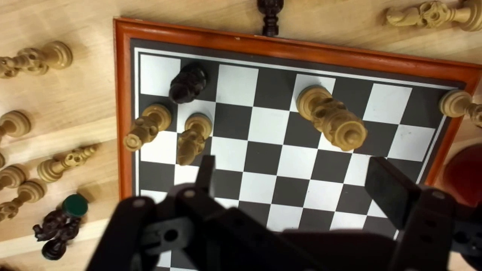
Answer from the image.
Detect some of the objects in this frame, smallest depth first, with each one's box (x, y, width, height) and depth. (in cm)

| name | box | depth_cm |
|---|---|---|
| light wooden chess piece | [296, 85, 71, 66] | 19.3 |
| dark brown chess piece | [169, 63, 38, 41] | 23.4 |
| light wooden chess piece | [386, 0, 96, 31] | 25.7 |
| light wooden chess piece | [439, 90, 43, 37] | 27.4 |
| light wooden chess piece | [123, 104, 49, 48] | 28.3 |
| light wooden chess piece | [0, 41, 73, 37] | 28.7 |
| light wooden chess piece | [177, 113, 35, 53] | 29.0 |
| red round object | [442, 144, 40, 62] | 31.2 |
| light wooden chess piece | [0, 111, 31, 28] | 31.6 |
| wooden chessboard | [114, 18, 366, 219] | 31.9 |
| light wooden chess piece | [37, 145, 59, 38] | 32.4 |
| light wooden chess piece | [0, 181, 45, 40] | 34.8 |
| dark brown chess piece | [33, 209, 36, 32] | 35.2 |
| dark brown chess piece | [41, 218, 40, 42] | 36.9 |

